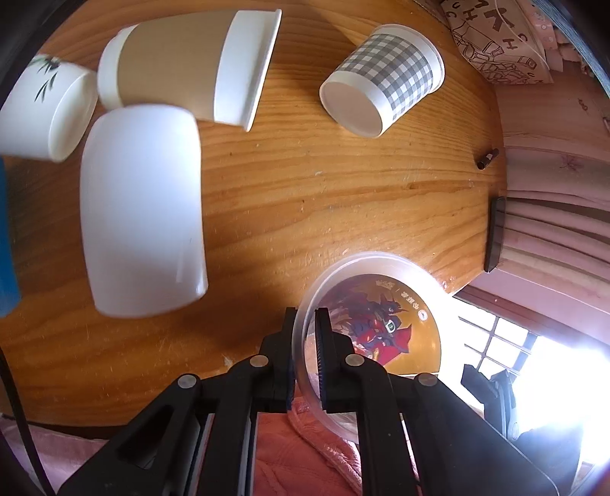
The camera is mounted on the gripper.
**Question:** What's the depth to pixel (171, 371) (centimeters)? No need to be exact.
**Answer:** Estimated at 14 cm.

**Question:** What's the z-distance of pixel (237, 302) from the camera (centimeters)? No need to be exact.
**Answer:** Maybe 16 cm.

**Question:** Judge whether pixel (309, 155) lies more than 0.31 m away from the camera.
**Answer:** No

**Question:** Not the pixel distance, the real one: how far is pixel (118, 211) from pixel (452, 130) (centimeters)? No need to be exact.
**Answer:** Estimated: 34 cm.

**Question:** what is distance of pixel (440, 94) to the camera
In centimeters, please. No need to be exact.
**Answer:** About 21 cm from the camera.

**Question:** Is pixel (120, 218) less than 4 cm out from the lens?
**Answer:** No

